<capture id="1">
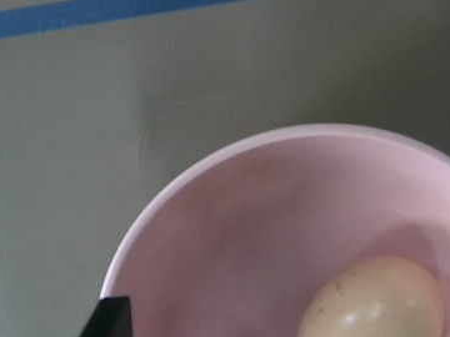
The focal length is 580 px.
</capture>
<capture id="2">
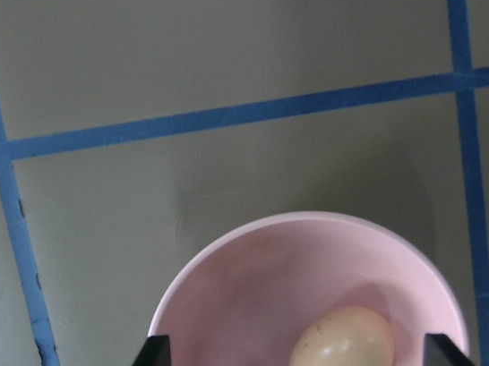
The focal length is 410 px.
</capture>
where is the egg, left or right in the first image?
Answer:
right
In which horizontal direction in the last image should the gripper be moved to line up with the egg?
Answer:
right
